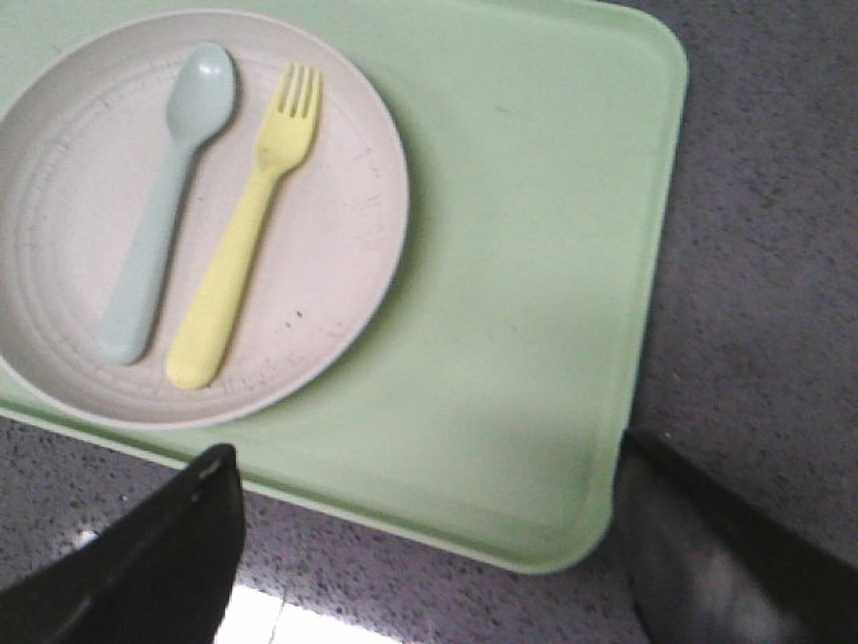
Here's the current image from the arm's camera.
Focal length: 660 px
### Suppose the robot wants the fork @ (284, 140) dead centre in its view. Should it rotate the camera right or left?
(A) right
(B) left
B

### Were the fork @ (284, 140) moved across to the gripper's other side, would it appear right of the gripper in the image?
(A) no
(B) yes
B

